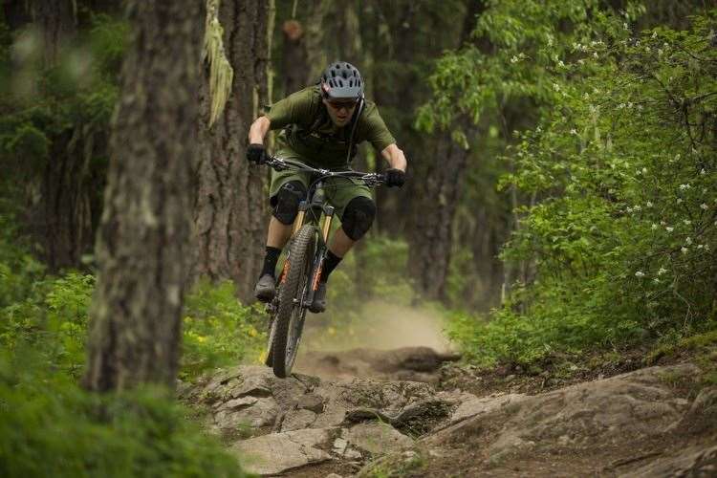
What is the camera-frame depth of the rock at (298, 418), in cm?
1664.1
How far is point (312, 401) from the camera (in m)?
17.22
